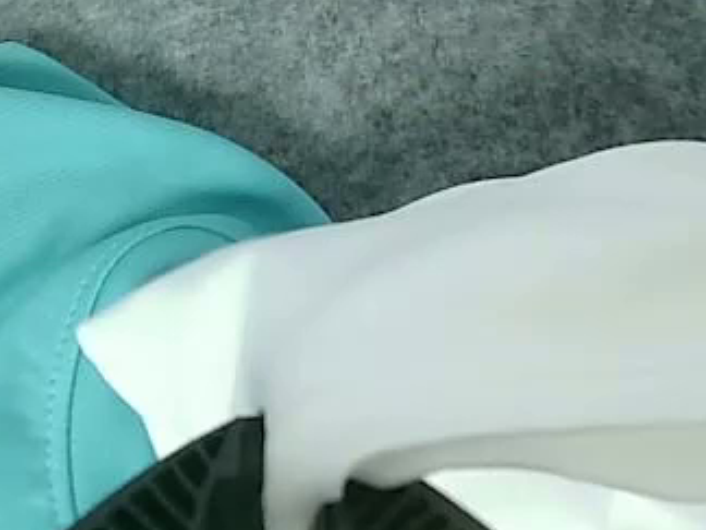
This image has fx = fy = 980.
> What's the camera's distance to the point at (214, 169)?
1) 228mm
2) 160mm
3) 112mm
1) 228mm
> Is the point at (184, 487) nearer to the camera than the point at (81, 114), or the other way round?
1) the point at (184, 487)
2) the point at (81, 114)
1) the point at (184, 487)
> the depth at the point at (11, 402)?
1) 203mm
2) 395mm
1) 203mm
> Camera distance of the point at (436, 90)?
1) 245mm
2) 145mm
1) 245mm
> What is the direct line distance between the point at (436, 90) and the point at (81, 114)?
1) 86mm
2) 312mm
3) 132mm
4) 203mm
1) 86mm
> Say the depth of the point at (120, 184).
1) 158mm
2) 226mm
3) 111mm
2) 226mm
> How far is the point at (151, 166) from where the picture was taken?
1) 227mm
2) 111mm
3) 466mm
1) 227mm
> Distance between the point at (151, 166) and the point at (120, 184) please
8mm.
